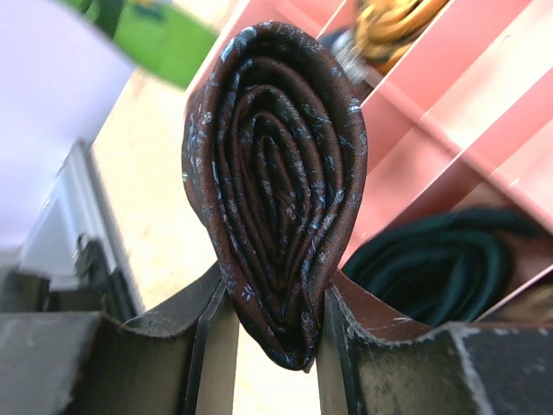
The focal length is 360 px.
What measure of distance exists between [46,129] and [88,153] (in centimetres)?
7.0

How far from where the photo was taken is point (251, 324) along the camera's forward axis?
72 mm

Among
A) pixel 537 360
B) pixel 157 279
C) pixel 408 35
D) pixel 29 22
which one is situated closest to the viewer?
pixel 537 360

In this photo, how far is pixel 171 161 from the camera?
1.398 ft

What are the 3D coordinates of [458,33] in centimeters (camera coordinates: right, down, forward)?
(9.9, -9.5, 19.2)

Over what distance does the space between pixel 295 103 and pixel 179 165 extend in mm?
339

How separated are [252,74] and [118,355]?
0.080 meters

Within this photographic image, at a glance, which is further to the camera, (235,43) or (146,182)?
(146,182)

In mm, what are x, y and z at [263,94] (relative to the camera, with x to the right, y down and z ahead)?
(-4, -31, 97)

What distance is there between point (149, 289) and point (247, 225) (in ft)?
1.209

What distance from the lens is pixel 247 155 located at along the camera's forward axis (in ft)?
0.324

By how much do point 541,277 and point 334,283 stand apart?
0.317 feet

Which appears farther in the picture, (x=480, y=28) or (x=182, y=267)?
(x=182, y=267)

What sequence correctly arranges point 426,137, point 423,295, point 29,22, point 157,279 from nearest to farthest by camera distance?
1. point 423,295
2. point 426,137
3. point 157,279
4. point 29,22

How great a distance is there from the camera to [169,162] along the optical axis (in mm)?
429

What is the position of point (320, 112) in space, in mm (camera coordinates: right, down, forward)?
(12, -26, 96)

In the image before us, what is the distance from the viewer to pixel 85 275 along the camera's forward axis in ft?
1.629

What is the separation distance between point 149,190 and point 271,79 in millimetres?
387

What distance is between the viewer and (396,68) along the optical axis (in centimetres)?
18.8

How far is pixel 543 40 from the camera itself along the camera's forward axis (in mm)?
201

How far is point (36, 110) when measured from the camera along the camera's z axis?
1.739ft

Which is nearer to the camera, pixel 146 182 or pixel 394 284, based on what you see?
pixel 394 284

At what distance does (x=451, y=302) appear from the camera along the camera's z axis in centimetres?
15.6
